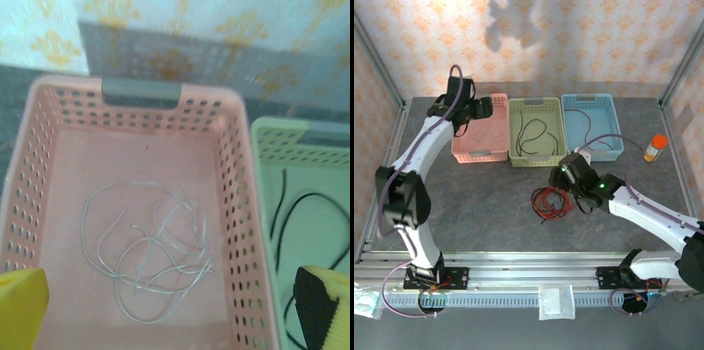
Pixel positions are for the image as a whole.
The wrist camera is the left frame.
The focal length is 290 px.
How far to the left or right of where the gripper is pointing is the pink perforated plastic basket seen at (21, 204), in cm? left: 12.4 cm
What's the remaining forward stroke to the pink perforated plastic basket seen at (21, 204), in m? 0.136 m
